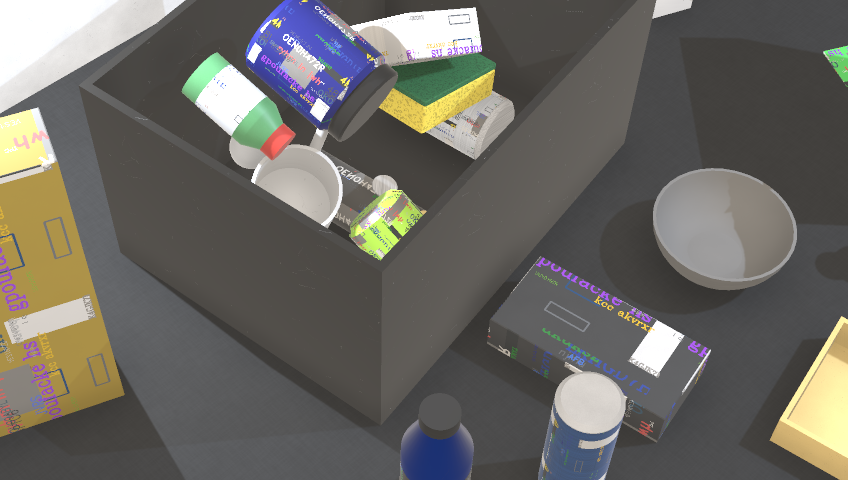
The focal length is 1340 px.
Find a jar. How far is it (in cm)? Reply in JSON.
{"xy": [320, 66], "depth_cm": 108.9}
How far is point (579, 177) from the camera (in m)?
1.255
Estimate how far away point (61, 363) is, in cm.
106.6
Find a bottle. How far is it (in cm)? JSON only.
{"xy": [437, 443], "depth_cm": 94.7}
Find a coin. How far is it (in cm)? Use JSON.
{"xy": [383, 184], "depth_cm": 120.8}
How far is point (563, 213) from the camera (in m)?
1.271
